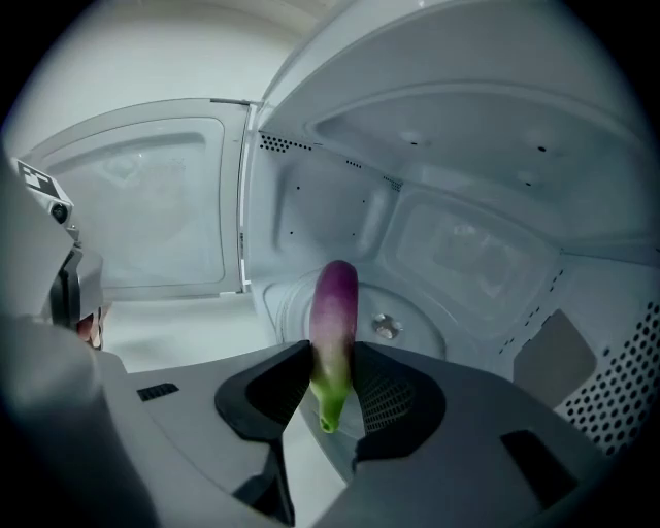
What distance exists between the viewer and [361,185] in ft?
0.761

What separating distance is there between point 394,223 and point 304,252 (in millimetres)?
176

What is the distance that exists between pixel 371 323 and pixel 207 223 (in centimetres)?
22.7

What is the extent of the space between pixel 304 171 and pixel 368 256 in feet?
0.652

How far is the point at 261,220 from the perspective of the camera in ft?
0.558

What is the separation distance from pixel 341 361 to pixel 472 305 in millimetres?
198

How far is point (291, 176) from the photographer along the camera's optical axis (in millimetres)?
163

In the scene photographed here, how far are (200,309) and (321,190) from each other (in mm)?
238

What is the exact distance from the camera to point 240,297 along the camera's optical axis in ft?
0.706

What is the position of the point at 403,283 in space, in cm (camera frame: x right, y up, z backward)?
(12.6, -3.1, -25.5)

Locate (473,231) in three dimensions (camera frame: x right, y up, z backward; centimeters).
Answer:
(19.6, 4.7, -16.7)

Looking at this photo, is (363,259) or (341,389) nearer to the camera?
(341,389)

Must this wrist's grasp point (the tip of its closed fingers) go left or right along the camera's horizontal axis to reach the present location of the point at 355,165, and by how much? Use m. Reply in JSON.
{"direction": "right", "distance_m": 0.042}

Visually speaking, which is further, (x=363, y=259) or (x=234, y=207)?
(x=363, y=259)

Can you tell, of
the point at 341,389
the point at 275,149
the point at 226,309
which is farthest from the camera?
the point at 226,309

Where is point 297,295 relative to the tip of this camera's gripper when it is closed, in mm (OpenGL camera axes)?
(-35, 15, -85)

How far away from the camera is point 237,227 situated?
0.532 ft

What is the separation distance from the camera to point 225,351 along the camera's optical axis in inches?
5.68

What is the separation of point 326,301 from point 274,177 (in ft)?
0.462

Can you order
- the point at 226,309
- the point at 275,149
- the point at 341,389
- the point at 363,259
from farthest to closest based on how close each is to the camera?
the point at 363,259, the point at 226,309, the point at 275,149, the point at 341,389

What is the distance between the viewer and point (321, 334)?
0.112 m

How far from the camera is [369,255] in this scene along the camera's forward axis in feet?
1.005

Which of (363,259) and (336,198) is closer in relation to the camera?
(336,198)

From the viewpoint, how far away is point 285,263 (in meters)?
0.218

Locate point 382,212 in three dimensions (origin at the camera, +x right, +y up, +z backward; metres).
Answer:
(0.095, 0.097, -0.273)

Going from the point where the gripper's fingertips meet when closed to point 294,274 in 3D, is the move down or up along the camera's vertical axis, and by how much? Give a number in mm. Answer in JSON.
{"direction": "up", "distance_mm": 39}

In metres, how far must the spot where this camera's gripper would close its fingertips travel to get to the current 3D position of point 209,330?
0.157
